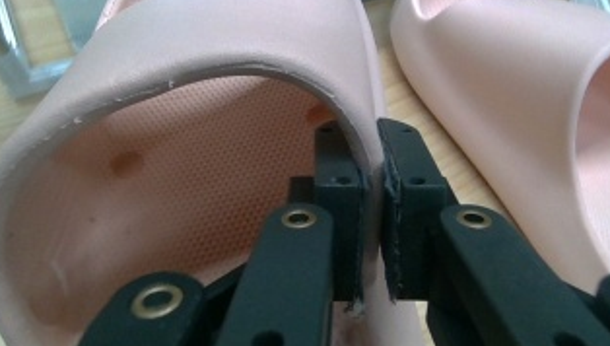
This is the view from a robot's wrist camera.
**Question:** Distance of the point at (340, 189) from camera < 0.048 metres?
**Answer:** no

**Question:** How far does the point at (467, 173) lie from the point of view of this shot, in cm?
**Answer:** 21.2 centimetres, roughly.

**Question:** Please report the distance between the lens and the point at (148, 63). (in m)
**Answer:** Approximately 0.086 metres.

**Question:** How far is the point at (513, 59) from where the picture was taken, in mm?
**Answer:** It's 173 millimetres away.

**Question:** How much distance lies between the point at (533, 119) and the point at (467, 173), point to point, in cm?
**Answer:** The distance is about 4.9 centimetres.

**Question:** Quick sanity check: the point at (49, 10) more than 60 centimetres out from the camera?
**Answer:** no

